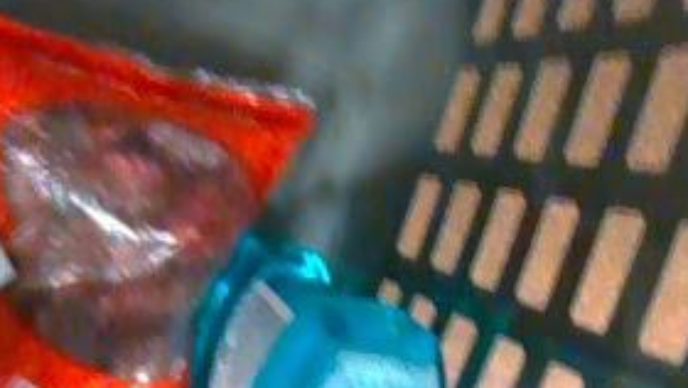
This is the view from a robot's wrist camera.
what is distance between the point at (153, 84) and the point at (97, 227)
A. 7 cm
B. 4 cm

B

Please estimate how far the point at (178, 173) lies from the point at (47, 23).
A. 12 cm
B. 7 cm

B

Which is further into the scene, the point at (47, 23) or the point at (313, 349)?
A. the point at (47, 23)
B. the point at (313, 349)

A

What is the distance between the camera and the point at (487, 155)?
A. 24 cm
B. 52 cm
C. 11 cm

A

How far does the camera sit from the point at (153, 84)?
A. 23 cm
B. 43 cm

A

